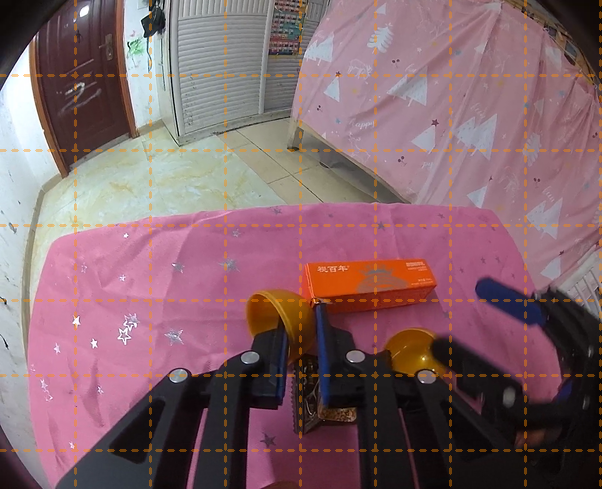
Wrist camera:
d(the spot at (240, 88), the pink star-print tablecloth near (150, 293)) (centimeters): 191.1
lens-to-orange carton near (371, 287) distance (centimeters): 13.2
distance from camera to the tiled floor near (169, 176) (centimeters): 126.6
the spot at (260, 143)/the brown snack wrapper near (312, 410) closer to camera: brown snack wrapper near (312, 410)
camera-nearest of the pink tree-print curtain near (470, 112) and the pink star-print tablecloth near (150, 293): pink star-print tablecloth
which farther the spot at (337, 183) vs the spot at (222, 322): spot at (337, 183)
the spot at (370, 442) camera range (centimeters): 4.2
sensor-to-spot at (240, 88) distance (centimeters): 142.6
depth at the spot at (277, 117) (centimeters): 186.2
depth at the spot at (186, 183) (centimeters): 124.8
